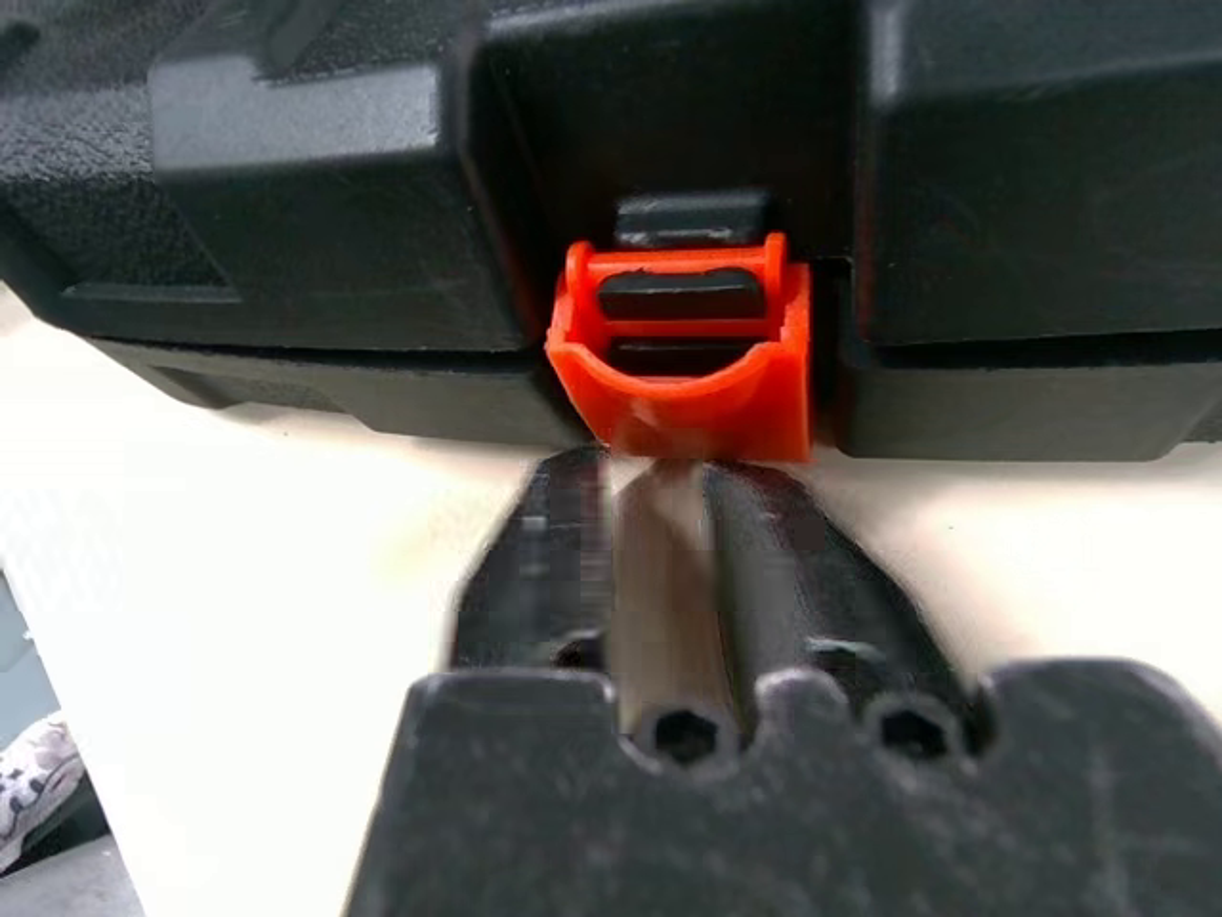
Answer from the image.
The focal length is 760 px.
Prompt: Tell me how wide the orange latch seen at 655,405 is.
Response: Around 1.1 inches

